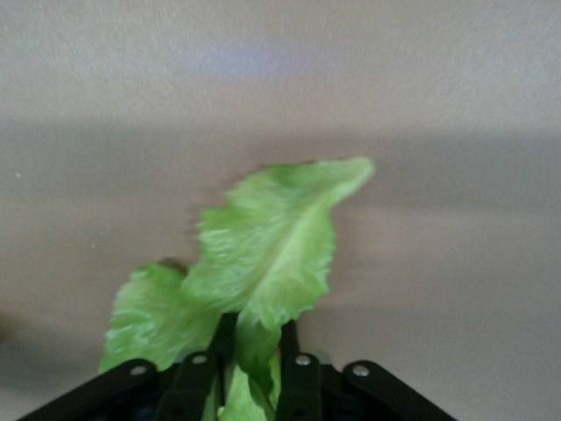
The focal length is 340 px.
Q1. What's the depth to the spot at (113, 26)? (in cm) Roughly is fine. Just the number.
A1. 12

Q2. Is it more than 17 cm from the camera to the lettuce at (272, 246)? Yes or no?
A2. No

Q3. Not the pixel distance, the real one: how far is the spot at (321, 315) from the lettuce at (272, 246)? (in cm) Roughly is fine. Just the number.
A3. 5

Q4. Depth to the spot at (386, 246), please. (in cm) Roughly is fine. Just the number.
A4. 14

